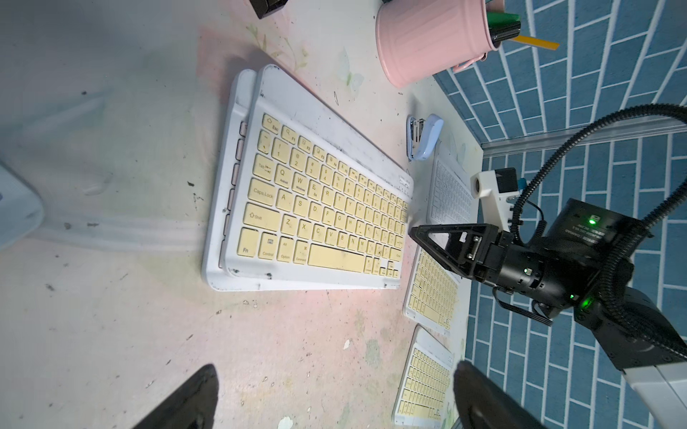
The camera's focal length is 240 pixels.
Q1. How far forward, along the gripper's axis, is the blue stapler seen at x=423, y=130 from the tips of the jaws?
A1. 30.3 cm

Q2. L/R offset to the blue stapler seen at x=423, y=130 from the tips?
A2. Right: 12.5 cm

